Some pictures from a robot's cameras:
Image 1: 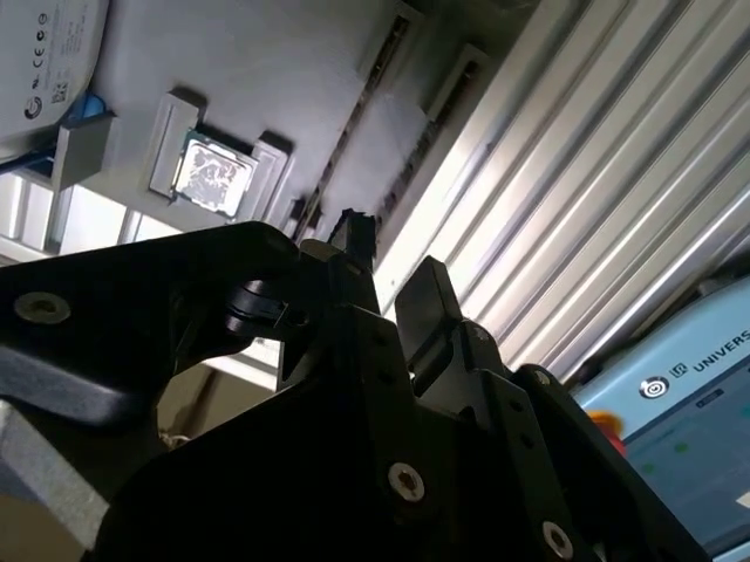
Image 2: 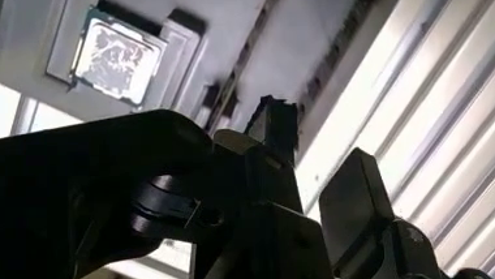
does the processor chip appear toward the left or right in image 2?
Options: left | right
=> left
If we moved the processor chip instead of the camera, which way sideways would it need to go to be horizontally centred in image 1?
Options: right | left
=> right
